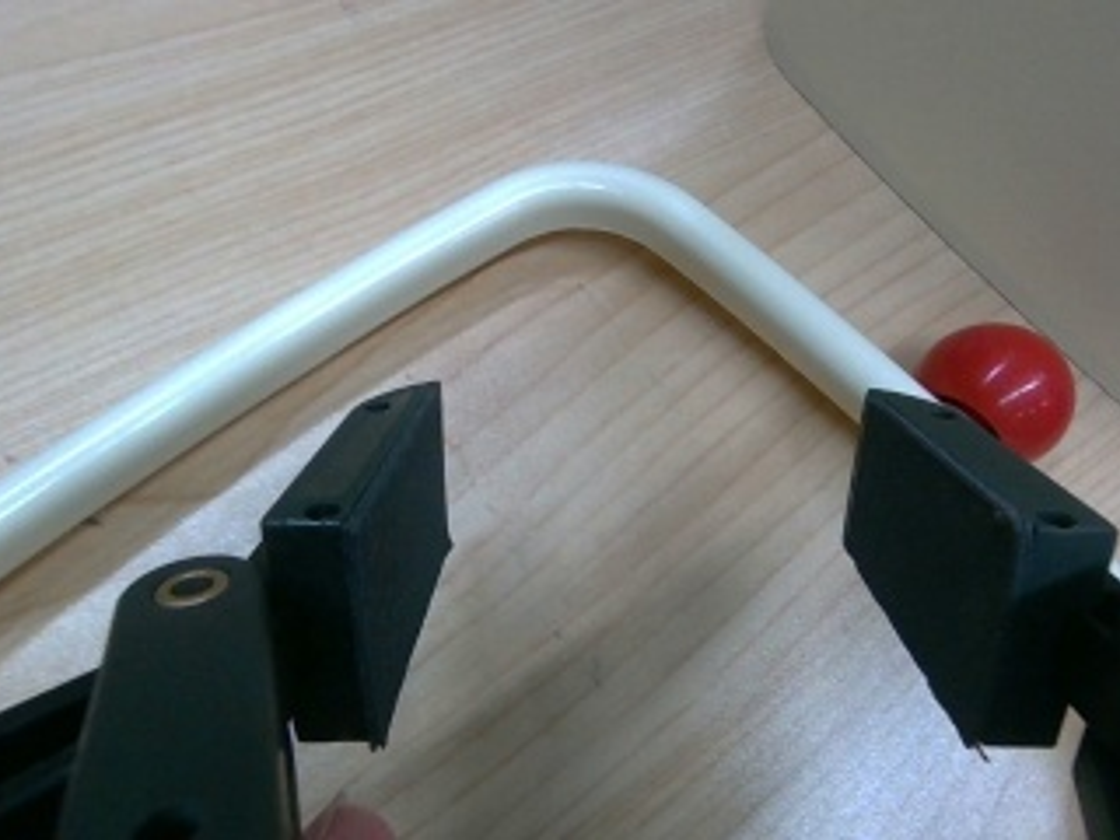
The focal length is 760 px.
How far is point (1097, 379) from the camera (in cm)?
14.6
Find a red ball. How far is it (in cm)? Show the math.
Pixel: (995, 372)
Opposite edges: (948, 337), (1068, 421)
Apparent size = sqrt((1068 - 948)^2 + (421 - 337)^2) = 146 px
Physical size ≈ 2.3 cm
Distance = focal length * physical size / apparent size = 760 * 2.3 / 146 = 12.0 cm
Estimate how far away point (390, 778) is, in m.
0.108
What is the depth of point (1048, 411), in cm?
12.1
